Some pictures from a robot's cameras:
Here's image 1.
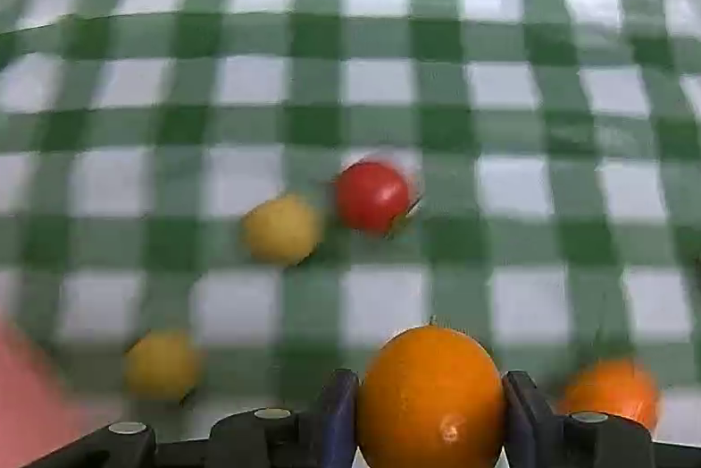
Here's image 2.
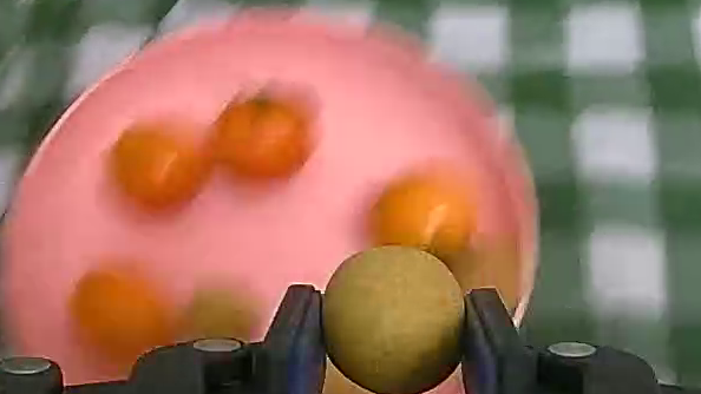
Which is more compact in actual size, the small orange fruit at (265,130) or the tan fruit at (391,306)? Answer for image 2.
The tan fruit.
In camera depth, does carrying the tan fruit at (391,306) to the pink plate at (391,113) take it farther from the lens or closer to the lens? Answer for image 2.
Farther.
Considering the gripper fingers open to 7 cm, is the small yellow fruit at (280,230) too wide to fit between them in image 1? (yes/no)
No.
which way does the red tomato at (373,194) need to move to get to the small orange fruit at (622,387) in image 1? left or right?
Right.
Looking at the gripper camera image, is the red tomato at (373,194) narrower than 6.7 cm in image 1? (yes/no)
Yes.
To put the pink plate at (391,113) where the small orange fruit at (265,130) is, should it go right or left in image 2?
Left.
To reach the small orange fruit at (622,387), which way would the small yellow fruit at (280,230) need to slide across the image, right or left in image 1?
Right.
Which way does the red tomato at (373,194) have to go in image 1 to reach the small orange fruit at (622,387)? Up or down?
Down.
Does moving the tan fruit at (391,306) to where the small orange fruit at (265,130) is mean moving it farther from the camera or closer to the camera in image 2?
Farther.
